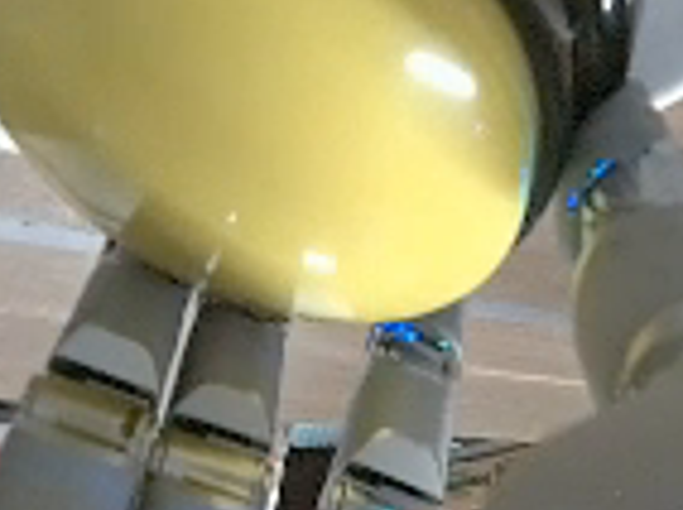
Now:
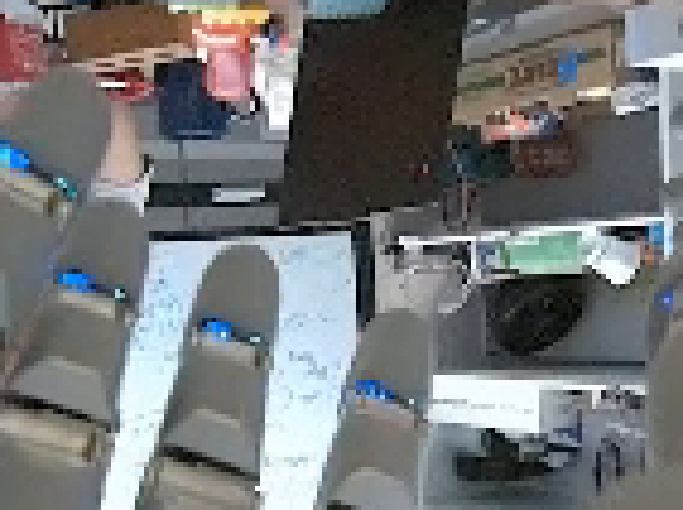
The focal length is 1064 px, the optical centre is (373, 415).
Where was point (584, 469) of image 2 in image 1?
out of view
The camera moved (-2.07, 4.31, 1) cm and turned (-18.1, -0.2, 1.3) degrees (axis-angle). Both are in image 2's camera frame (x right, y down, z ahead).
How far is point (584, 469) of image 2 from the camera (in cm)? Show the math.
In image 1: out of view, so can't triangulate
Depth by eye ≈ 233.6 cm
